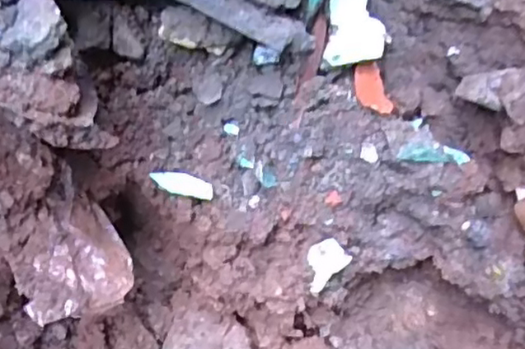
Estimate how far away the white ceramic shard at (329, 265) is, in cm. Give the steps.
Opposite edges: (351, 255), (312, 294)
True span ≈ 3.7 cm
Apparent span = sqrt((351 - 312)^2 + (294 - 255)^2) = 55 px
Focal length ≈ 640 px
Depth = focal length * true span / apparent span = 640 * 3.7 / 55 = 43.1 cm
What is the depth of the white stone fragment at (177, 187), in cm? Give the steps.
Opposite edges: (149, 177), (213, 190)
True span ≈ 4.0 cm
Apparent span = sqrt((213 - 149)^2 + (190 - 177)^2) = 65 px
Depth = focal length * true span / apparent span = 640 * 4.0 / 65 = 39.4 cm
